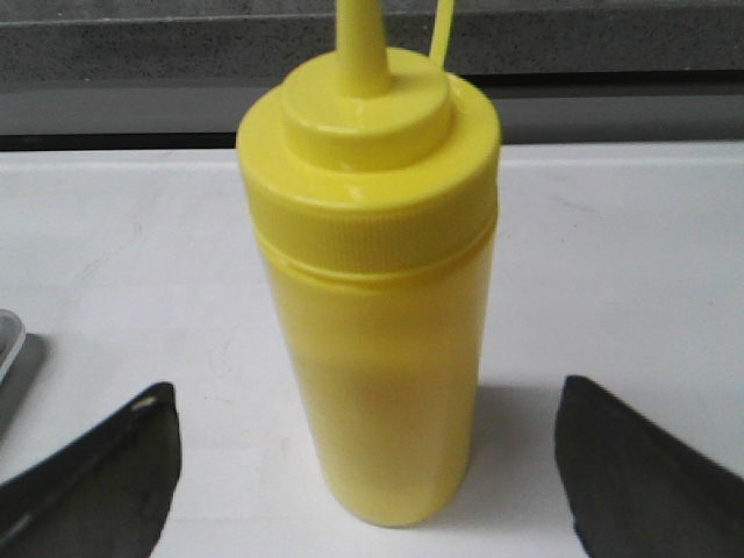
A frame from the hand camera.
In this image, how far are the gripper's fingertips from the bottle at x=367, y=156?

about 54mm

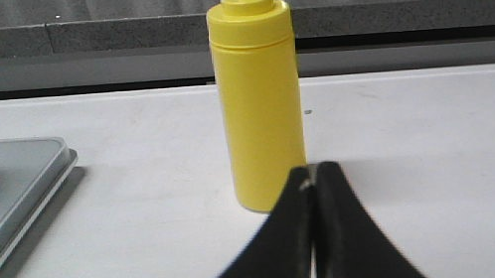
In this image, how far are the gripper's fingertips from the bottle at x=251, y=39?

about 228mm

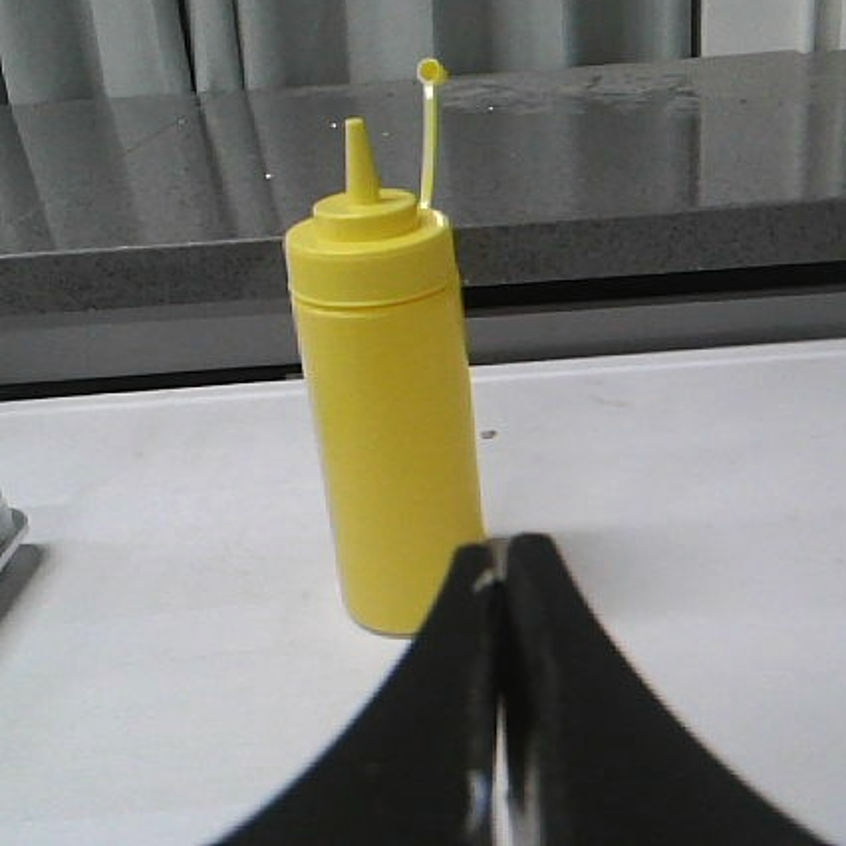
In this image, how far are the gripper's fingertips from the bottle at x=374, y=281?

about 227mm

